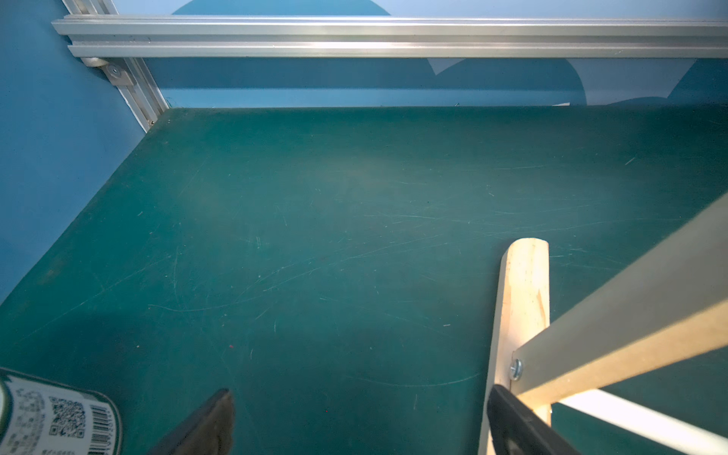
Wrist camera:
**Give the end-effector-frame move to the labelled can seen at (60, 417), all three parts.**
14.2 cm to the left, 3.5 cm down and 0.9 cm forward.

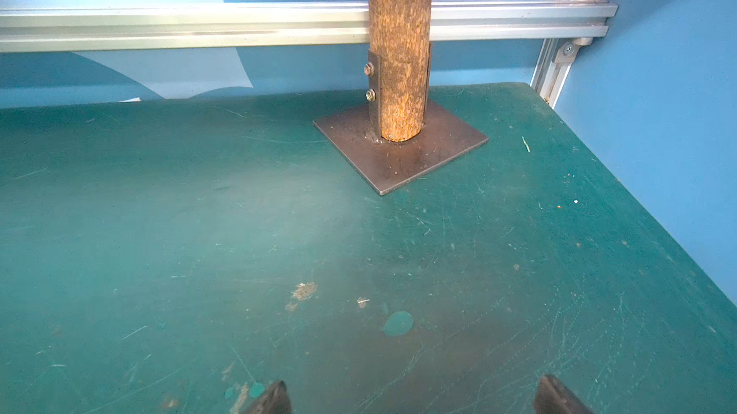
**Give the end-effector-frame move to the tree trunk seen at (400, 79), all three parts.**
0.9 cm to the left, 9.3 cm up and 24.1 cm forward.

